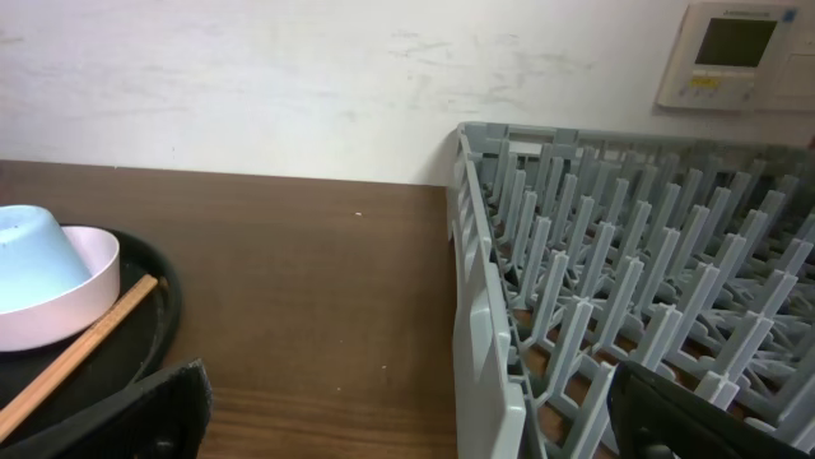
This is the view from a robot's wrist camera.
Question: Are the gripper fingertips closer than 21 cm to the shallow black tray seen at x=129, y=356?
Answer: no

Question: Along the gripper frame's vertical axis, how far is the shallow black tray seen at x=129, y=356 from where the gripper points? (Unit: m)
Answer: down 0.144 m

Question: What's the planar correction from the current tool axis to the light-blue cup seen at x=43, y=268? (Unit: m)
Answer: left 0.266 m, then down 0.081 m

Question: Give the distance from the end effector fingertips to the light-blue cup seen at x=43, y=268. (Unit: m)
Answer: 0.336 m

